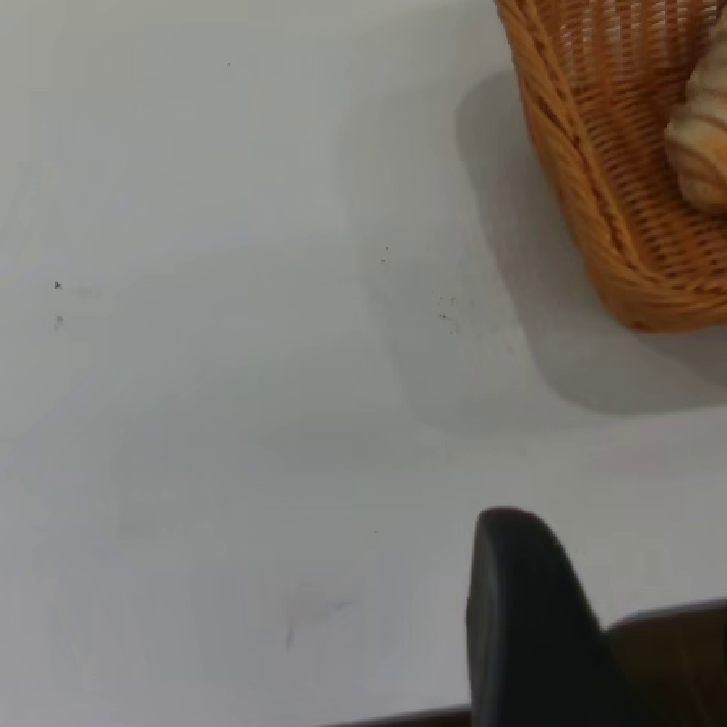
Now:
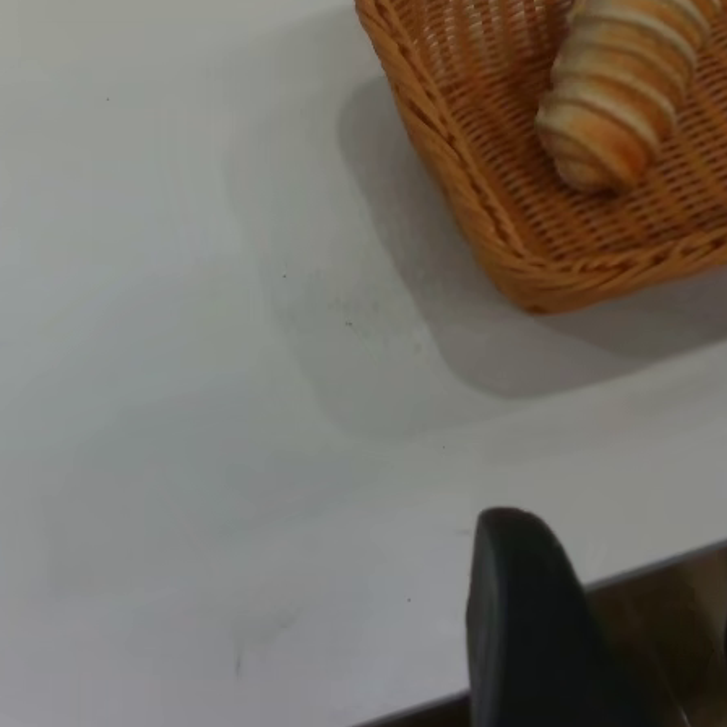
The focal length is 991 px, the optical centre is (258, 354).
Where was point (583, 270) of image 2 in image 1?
[697, 290]
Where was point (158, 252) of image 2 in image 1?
[260, 222]
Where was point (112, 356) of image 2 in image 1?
[203, 319]
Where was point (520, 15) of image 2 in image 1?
[660, 24]
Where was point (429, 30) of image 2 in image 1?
[565, 28]
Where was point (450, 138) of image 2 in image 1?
[576, 140]
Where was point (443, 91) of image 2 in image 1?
[573, 92]
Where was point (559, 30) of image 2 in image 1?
[699, 44]
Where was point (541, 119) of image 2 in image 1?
[670, 132]
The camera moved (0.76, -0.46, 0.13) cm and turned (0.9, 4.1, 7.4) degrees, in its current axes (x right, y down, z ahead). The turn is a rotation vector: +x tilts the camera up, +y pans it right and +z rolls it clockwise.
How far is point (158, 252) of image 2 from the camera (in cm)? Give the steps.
In image 1: (260, 222)
Lens distortion: small
Corrected for the turn = (260, 222) rotated by (-0.9, -4.1, -7.4) degrees = (173, 243)
Parallax in x = 173 - 158 = 15 px
Pixels from centre = 173 - 258 = -85 px
Depth = (focal length × move right - pixels from centre × move ahead) / parallax = (991 × 0.76 - (-85) × 0.13) / 15 = (753.16 - (-11.05)) / 15 = 764.21 / 15 = 50.9 cm
